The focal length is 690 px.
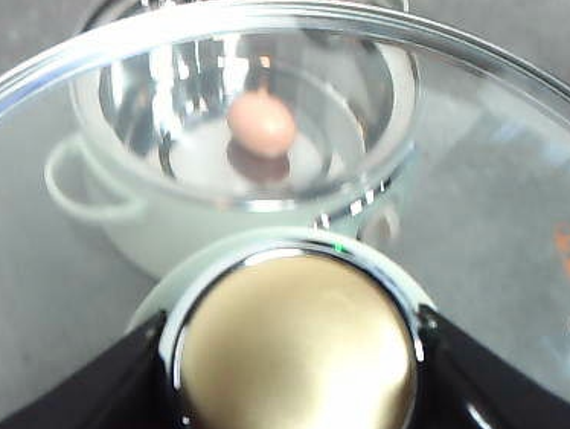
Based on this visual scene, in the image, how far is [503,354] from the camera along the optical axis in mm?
481

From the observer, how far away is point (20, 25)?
0.662 metres

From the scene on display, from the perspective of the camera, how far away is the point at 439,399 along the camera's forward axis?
0.356 ft

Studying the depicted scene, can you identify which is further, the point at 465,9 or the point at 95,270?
the point at 465,9

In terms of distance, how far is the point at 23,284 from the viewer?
507mm

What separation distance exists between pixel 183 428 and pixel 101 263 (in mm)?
436

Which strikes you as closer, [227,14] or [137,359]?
[137,359]

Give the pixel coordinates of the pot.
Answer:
[124,222]

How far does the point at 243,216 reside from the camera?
0.420 meters

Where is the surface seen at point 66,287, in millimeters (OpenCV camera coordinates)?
(-159, 53, 509)

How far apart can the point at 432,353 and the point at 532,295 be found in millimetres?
426

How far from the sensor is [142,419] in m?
0.107

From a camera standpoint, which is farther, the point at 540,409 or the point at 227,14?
the point at 227,14

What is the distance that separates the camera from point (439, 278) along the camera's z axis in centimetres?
51.9

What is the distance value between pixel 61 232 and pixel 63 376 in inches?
4.52

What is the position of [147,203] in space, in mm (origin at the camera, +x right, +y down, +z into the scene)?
(-86, -7, 431)

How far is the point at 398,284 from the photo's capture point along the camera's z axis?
0.112 m

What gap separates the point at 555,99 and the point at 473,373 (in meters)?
0.119
